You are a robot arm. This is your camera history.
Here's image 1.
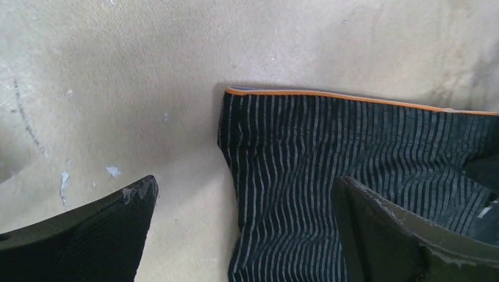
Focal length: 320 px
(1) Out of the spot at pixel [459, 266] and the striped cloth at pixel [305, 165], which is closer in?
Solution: The spot at pixel [459, 266]
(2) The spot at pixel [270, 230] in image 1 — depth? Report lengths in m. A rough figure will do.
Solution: 0.20 m
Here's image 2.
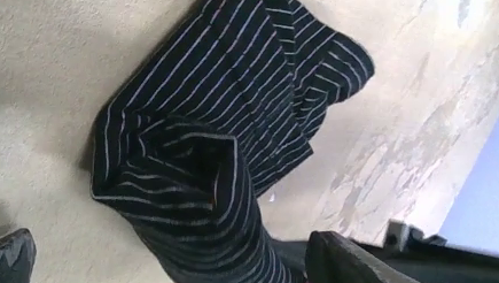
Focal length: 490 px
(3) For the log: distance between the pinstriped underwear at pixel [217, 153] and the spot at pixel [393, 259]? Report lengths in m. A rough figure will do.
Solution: 0.09 m
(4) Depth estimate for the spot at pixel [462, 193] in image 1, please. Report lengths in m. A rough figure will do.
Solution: 0.25 m
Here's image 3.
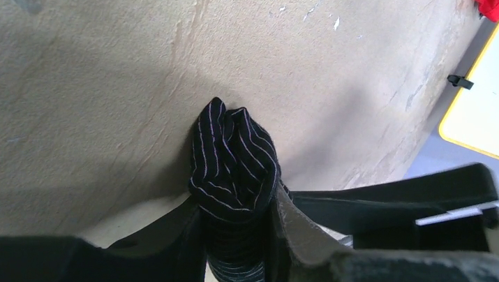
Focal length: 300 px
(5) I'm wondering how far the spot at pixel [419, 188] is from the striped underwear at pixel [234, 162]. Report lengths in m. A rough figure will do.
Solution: 0.11 m
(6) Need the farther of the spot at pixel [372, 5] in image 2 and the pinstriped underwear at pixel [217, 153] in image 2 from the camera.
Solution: The spot at pixel [372, 5] in image 2
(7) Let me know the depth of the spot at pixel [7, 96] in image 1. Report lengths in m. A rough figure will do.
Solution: 0.14 m
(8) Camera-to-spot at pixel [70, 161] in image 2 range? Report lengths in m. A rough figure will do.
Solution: 0.15 m
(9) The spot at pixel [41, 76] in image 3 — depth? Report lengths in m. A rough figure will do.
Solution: 0.08 m
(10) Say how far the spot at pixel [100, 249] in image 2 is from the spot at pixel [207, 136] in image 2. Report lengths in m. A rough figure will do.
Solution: 0.06 m
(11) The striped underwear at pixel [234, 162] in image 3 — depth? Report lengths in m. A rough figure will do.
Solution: 0.14 m
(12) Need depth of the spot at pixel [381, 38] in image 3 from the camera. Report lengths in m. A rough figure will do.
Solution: 0.23 m
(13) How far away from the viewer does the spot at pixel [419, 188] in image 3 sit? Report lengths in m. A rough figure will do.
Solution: 0.17 m
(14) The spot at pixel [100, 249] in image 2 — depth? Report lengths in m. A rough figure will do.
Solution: 0.18 m
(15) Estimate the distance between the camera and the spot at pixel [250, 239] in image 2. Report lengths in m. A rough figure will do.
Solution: 0.17 m
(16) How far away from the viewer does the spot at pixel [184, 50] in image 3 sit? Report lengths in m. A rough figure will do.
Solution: 0.11 m
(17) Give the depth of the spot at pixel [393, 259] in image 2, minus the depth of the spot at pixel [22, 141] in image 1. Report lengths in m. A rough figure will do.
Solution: 0.06 m
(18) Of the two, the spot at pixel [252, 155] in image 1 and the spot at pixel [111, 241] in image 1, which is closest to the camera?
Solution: The spot at pixel [111, 241] in image 1
